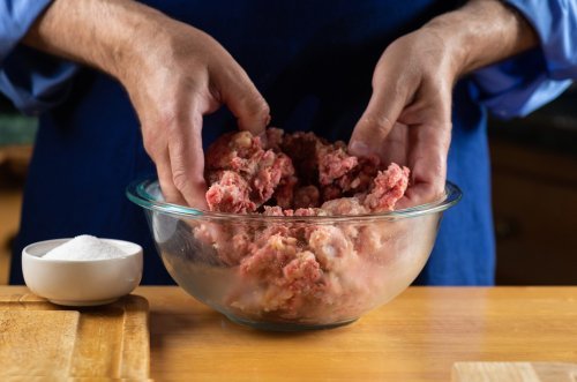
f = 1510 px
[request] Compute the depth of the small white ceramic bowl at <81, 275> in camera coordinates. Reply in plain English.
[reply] It's 45.0 inches away.
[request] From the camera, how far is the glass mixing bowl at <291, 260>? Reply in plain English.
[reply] It's about 42.8 inches away.
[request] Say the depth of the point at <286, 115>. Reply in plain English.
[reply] Maybe 56.3 inches.
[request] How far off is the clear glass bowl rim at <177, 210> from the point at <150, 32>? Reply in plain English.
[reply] Approximately 7.0 inches.
